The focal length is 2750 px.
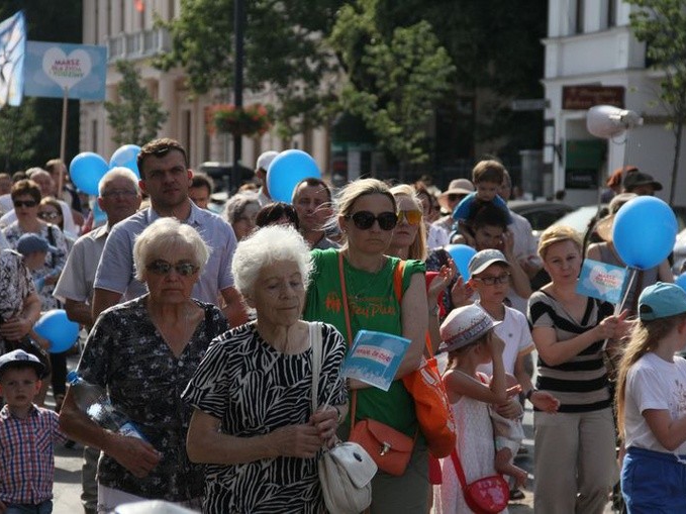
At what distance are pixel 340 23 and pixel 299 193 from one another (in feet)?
185

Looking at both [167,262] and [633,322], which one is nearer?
[167,262]

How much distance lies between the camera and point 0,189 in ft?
104

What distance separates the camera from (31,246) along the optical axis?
66.9ft

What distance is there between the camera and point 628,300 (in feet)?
51.1

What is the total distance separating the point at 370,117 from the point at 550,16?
538cm

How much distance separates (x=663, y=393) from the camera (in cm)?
1114

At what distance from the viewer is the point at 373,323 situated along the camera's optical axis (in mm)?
9928

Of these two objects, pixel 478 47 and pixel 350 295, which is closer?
pixel 350 295

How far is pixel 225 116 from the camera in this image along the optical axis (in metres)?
59.2

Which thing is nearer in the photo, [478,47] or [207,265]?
[207,265]

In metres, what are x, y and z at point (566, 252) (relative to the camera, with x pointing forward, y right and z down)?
(13.81, 1.12, -0.02)

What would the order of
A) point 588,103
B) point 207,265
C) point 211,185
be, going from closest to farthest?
point 207,265 < point 211,185 < point 588,103

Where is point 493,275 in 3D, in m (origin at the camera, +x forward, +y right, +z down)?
(14.12, 0.77, 0.09)

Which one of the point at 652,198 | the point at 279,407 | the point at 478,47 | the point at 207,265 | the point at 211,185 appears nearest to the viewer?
the point at 279,407

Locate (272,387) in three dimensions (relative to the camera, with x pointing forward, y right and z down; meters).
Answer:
(8.37, -0.22, 0.40)

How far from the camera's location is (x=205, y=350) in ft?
31.8

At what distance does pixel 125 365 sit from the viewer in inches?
377

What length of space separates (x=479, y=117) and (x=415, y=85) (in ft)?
45.2

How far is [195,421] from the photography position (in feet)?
27.7

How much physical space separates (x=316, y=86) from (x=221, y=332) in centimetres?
7027

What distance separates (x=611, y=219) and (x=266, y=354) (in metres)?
8.38

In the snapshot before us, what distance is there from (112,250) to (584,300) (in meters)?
3.13
